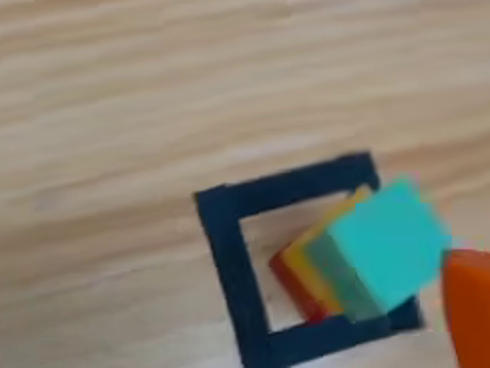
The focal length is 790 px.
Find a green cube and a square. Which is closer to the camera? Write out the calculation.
Green cube: at (384, 250), depth: about 32.7 cm
Square: at (268, 350), depth: about 41.8 cm
Comparison: 32.7 < 41.8
Closer: green cube
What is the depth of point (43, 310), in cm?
41.6
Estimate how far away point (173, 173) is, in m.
0.43
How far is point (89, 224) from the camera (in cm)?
42.6
